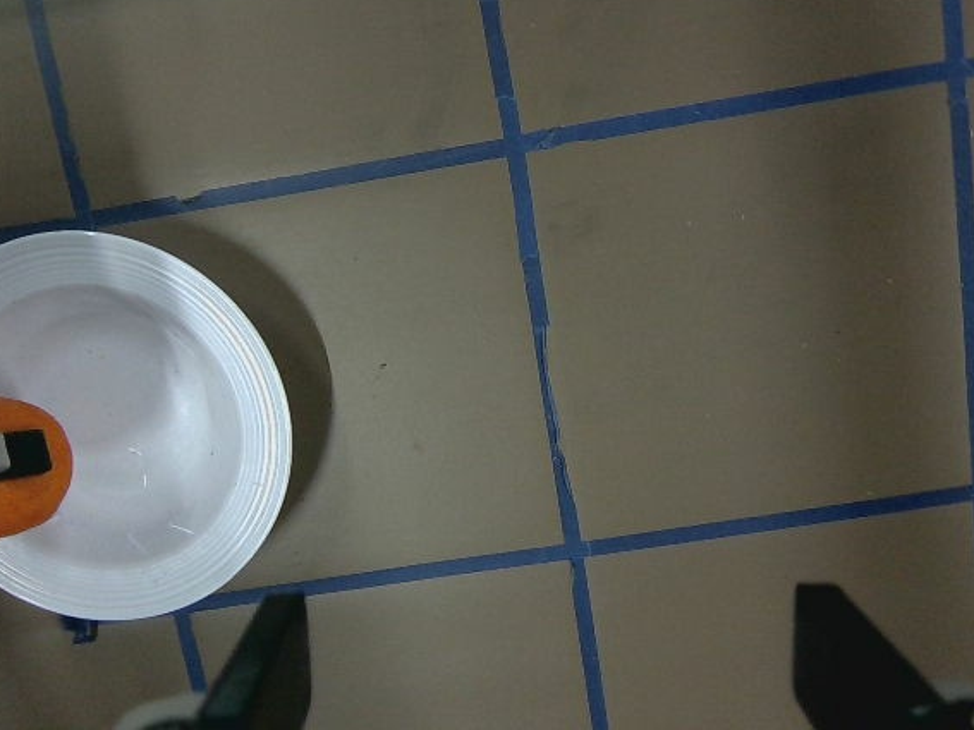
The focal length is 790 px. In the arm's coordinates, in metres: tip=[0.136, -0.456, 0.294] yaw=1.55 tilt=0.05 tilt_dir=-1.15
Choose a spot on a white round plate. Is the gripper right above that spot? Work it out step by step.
White round plate: pixel (95, 327)
Going straight down, the gripper lands at: (531, 360)
Error right in the picture ≈ -0.246 m
Error up in the picture ≈ 0.025 m
Picture right, in the arm's axes = (cos(yaw), sin(yaw)) = (cos(1.55), sin(1.55)) = (0.021, 1.000)
Picture up, in the arm's axes = (-sin(yaw), cos(yaw)) = (-1.000, 0.021)
Move = error right × picture right + error up × picture up = -0.246 × (0.021, 1.000) + 0.025 × (-1.000, 0.021) = (-0.030, -0.245) m
Goal = tip + move = (0.136, -0.456) + (-0.030, -0.245) = (0.106, -0.701) m
Distance to move = √((-0.030)² + (-0.245)²) = 0.247 m
Lined up (within 0.02 m)? 0.247 ≥ 0.02, so no
